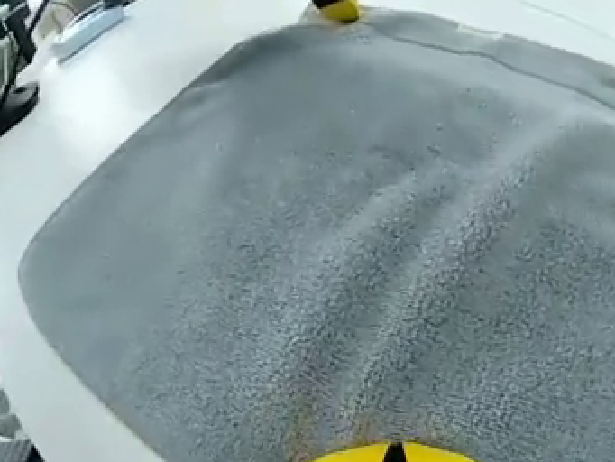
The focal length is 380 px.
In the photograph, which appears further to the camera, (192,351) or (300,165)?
(300,165)

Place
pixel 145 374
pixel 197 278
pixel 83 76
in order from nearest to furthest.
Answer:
pixel 145 374 → pixel 197 278 → pixel 83 76

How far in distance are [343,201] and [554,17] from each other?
37.0 centimetres

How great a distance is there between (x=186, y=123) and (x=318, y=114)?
0.086 m

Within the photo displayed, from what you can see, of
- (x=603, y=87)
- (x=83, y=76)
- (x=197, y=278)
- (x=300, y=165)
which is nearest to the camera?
(x=197, y=278)

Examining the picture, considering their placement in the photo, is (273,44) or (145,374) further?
(273,44)

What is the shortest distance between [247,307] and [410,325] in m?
0.063

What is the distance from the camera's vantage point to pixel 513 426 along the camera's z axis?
4.07 inches

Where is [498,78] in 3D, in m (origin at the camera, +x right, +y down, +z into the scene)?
(0.123, -0.108, 0.222)

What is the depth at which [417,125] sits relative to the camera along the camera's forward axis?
19.7 centimetres

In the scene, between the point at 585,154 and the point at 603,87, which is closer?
the point at 585,154

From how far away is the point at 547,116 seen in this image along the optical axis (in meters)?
0.194

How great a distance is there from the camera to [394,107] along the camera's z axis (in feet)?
0.687

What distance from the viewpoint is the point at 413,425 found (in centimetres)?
11.1

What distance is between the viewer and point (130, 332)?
0.150 metres

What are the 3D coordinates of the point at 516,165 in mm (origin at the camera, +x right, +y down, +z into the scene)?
(104, -36, 171)

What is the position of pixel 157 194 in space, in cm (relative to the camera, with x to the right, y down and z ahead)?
(-8.2, -2.1, 19.6)

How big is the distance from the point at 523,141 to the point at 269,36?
0.705 ft

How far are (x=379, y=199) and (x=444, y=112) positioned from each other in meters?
0.078

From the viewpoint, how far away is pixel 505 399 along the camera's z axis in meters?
0.110

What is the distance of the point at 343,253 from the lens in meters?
0.155

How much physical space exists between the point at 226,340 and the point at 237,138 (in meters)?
0.118

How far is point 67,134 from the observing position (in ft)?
0.879
